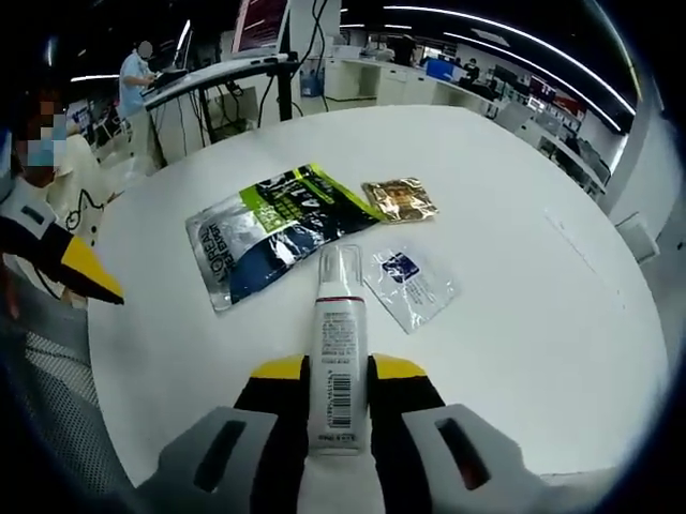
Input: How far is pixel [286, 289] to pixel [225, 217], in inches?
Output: 4.0 in
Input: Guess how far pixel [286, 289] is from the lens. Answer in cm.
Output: 15.7 cm
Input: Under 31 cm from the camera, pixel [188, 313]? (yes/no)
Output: Yes
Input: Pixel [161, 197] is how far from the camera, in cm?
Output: 22.2 cm
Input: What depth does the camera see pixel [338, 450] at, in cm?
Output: 7.3 cm
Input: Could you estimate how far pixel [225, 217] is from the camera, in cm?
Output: 19.5 cm
